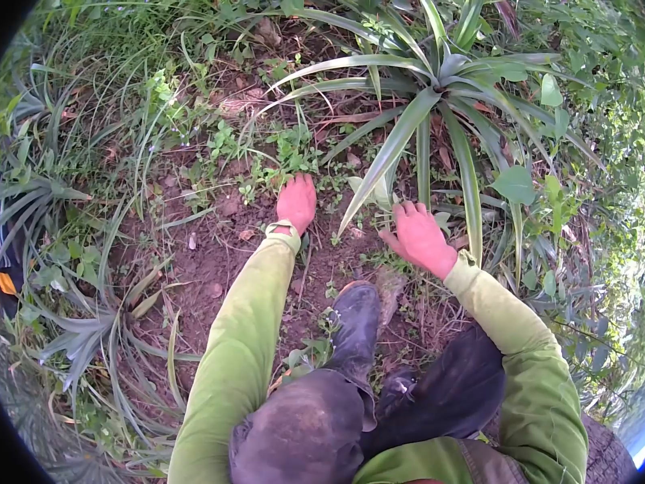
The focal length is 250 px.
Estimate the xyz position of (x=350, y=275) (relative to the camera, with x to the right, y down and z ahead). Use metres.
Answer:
(0.066, 0.080, 0.586)

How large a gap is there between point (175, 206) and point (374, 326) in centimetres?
59.3

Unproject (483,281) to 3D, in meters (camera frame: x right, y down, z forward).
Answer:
(0.245, 0.064, 0.318)

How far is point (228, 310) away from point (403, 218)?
12.89 inches

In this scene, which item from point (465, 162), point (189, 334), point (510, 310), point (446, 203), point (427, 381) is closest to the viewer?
point (510, 310)

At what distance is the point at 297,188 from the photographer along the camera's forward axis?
54.2 centimetres

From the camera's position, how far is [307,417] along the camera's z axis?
0.603 ft

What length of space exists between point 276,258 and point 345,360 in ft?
0.72

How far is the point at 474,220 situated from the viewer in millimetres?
476

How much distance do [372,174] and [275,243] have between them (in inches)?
8.25

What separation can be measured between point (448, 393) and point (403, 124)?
0.49m

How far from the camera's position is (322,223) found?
0.60m

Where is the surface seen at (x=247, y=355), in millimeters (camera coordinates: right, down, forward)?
(-97, 145, 284)

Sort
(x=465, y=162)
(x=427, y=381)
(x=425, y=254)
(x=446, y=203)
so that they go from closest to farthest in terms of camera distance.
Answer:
1. (x=425, y=254)
2. (x=427, y=381)
3. (x=465, y=162)
4. (x=446, y=203)

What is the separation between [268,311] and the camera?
36.8 cm

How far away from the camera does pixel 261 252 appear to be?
1.398 feet

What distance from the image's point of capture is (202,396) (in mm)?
220

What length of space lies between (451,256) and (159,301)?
711 millimetres

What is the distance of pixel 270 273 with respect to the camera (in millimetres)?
407

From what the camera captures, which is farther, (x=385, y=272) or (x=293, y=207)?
(x=385, y=272)

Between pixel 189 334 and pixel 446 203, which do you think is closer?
pixel 189 334

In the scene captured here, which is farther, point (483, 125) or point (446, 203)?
point (446, 203)

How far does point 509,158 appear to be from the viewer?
43.5 cm
